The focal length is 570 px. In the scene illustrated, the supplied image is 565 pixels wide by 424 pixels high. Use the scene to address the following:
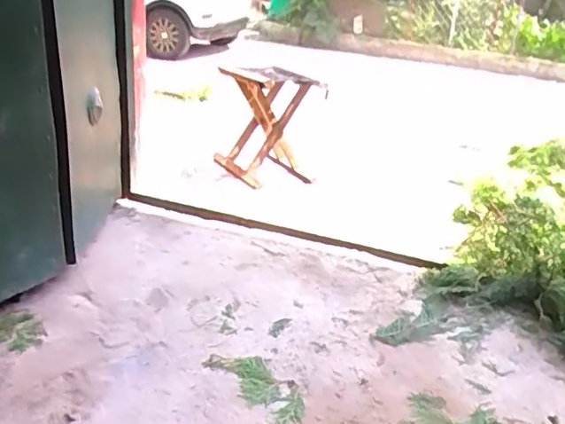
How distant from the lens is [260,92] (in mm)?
1823

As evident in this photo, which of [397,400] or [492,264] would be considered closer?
[397,400]

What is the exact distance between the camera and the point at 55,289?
1.245 metres

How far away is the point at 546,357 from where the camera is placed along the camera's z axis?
3.808 ft

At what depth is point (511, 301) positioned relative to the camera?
127.6 centimetres

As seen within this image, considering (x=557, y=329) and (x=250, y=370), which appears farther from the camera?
(x=557, y=329)

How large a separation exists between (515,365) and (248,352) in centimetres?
53.0

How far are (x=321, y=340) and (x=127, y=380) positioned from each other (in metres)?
0.390

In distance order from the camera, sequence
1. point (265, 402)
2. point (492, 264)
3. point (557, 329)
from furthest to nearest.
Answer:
point (492, 264)
point (557, 329)
point (265, 402)

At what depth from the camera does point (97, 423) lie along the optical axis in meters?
0.949

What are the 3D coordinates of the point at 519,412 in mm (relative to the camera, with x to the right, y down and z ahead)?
(422, 357, 1023)

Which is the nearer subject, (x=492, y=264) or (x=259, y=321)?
(x=259, y=321)

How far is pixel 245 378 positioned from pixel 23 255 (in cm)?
51.1

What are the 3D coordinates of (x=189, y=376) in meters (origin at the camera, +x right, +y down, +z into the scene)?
(-0.171, 0.304, 1.065)

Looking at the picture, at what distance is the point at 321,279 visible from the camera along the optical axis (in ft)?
4.451

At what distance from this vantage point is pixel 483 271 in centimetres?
134.1

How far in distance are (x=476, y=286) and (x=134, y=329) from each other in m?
0.761

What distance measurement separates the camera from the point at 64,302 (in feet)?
3.986

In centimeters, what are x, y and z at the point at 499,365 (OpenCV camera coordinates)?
(43.0, 30.4, 114.2)

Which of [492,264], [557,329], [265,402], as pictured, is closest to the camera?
[265,402]

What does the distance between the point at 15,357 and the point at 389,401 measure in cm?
69.3

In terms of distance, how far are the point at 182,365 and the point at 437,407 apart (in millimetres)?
474

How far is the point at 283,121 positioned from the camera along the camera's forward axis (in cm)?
184.3
